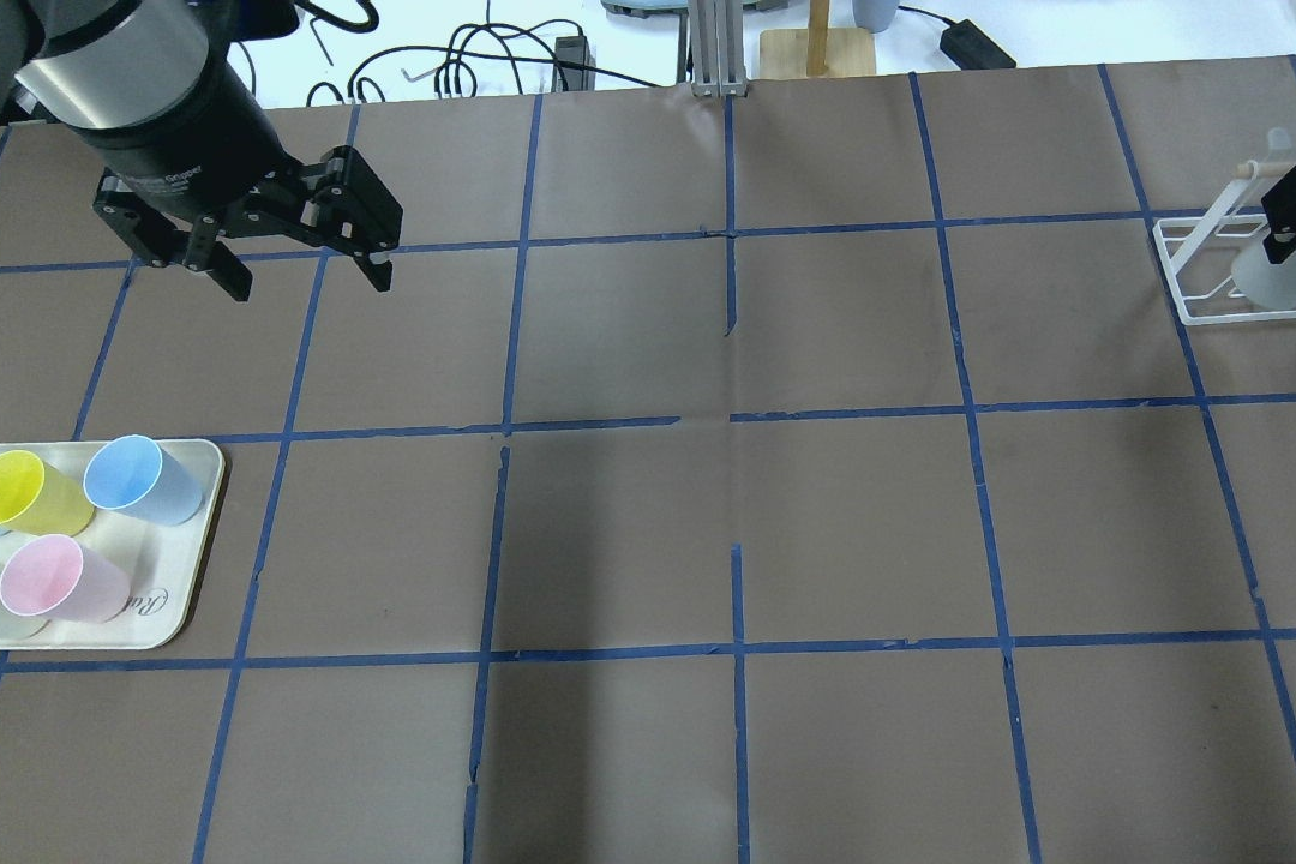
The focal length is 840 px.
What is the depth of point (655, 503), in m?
0.850
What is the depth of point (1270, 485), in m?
0.824
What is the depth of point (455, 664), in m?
0.796
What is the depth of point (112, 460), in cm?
83.0
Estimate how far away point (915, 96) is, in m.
1.046
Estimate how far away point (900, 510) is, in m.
0.833
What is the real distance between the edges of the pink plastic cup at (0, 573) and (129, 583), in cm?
9.9
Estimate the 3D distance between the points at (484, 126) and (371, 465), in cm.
47.1
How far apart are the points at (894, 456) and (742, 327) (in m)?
0.221
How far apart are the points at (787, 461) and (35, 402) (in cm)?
84.7
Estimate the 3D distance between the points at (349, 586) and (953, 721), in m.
0.590
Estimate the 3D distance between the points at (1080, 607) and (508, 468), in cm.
57.7
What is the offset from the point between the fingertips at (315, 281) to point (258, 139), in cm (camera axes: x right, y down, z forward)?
3.1, -4.8, -12.2
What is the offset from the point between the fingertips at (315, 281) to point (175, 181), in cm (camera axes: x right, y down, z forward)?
0.2, -2.2, -14.1
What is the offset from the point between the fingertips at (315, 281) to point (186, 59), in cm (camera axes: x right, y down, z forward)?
2.7, -6.6, -17.3
